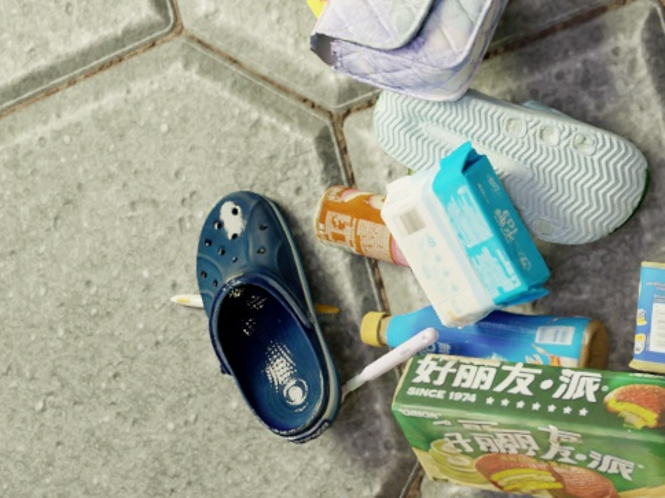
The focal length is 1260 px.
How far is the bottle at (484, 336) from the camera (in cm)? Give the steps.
Edge pixels: (359, 325), (608, 343)
Physical size parallel to the image plane: about 21.5 cm
Size in pixels = sqrt((608 - 359)^2 + (343 - 325)^2) = 250 px
Depth = focal length * physical size / size in pixels = 1260 * 21.5 / 250 = 108.4 cm
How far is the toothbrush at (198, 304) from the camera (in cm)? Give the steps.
Edge pixels: (170, 300), (338, 308)
Physical size parallel to the image plane: about 16.3 cm
Size in pixels = sqrt((338 - 170)^2 + (308 - 300)^2) = 168 px
Depth = focal length * physical size / size in pixels = 1260 * 16.3 / 168 = 122.2 cm
